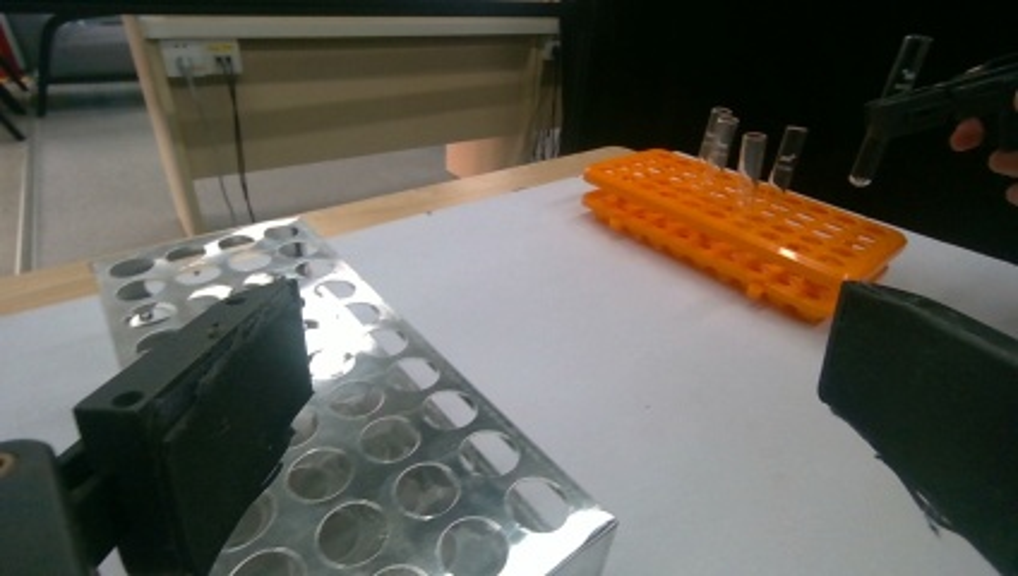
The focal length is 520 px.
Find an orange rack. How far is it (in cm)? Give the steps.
Pixel: (771, 241)
Edges: (718, 279), (753, 187)
Size in pixels = sqrt((753 - 718)^2 + (279 - 187)^2) = 98 px
Real size: about 7.7 cm
Distance from the camera = focal length * real size / size in pixels = 520 * 7.7 / 98 = 40.9 cm
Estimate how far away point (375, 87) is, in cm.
159.6
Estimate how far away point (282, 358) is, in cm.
8.1
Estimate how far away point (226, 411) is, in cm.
6.8
